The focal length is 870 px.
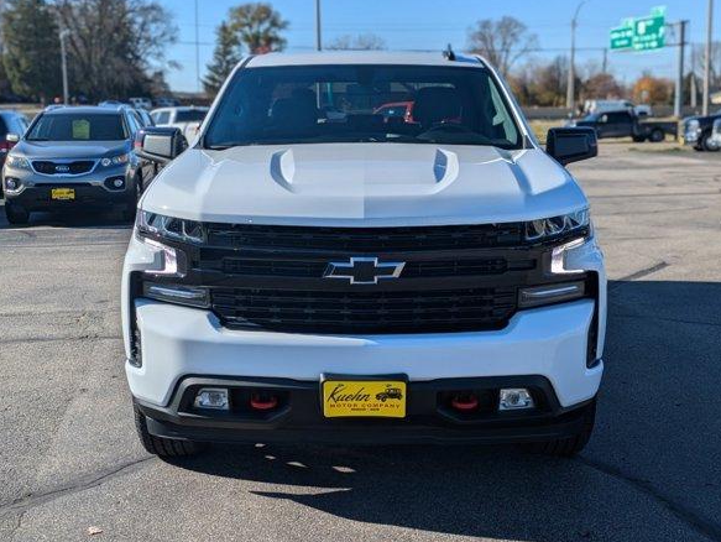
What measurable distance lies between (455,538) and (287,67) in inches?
125

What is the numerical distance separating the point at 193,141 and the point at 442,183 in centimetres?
184

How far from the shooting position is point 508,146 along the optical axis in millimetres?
4685

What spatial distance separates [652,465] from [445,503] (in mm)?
1105

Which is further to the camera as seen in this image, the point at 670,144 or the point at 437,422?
the point at 670,144

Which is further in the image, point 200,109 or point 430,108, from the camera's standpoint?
point 200,109

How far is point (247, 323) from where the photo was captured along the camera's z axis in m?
3.50

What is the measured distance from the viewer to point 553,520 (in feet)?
12.0

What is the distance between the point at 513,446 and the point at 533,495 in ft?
1.73

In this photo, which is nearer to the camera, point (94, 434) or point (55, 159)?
point (94, 434)

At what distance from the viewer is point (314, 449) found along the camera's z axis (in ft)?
14.5

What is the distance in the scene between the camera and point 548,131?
17.1 ft

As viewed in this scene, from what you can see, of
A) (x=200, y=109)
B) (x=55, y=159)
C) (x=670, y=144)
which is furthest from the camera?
(x=670, y=144)

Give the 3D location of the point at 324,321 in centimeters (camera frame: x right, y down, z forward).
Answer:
(-14, 20, 347)

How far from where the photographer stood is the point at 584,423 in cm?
376

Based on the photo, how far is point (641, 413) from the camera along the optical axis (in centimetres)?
489

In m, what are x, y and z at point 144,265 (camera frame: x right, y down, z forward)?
(-0.89, -0.02, 3.60)

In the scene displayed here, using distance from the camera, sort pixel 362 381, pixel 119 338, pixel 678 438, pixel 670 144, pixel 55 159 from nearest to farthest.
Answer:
pixel 362 381
pixel 678 438
pixel 119 338
pixel 55 159
pixel 670 144

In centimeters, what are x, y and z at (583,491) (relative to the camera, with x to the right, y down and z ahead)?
(101, 100, 393)

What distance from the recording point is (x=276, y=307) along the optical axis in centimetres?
348

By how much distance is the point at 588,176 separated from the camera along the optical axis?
22.7 m

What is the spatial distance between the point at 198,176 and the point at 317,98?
146cm

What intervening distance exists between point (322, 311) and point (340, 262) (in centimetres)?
21
